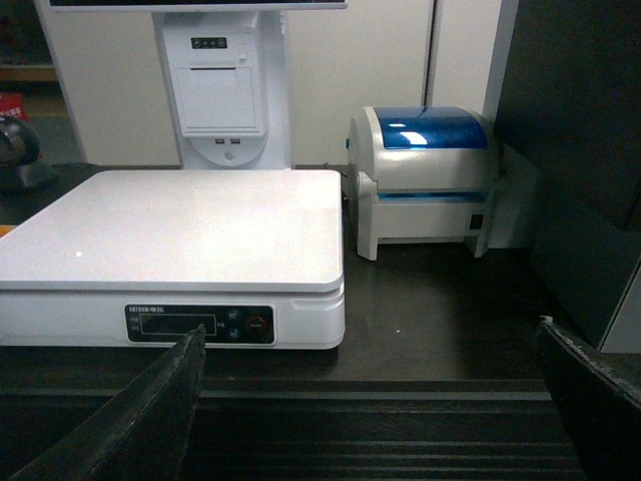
<question>Is it more than 1 m from the camera to the blue lid located at 426,175?
a. No b. Yes</question>
<answer>a. No</answer>
<question>which of the white receipt terminal located at 215,81 and pixel 549,28 does the camera see from farther away
a. the white receipt terminal located at 215,81 b. pixel 549,28</question>
<answer>a. the white receipt terminal located at 215,81</answer>
<question>Where along the depth axis is pixel 621,126, counting from the camera?
a. 0.473 m b. 1.374 m c. 0.807 m d. 0.278 m</question>
<answer>d. 0.278 m</answer>
<question>How far back from the lens is pixel 407,375?
a. 0.052 m b. 0.373 m c. 0.100 m d. 0.193 m</question>
<answer>b. 0.373 m</answer>
<question>How far is pixel 123,347 from where the picture was taken?
a. 0.392 m b. 0.180 m</question>
<answer>a. 0.392 m</answer>
<question>distance from camera to pixel 375,367?
a. 0.771 m b. 0.381 m c. 1.562 m</question>
<answer>b. 0.381 m</answer>
<question>Estimate the distance that separates pixel 549,28 and the blue lid located at 426,175.
a. 0.311 m b. 0.533 m c. 0.182 m</question>
<answer>c. 0.182 m</answer>
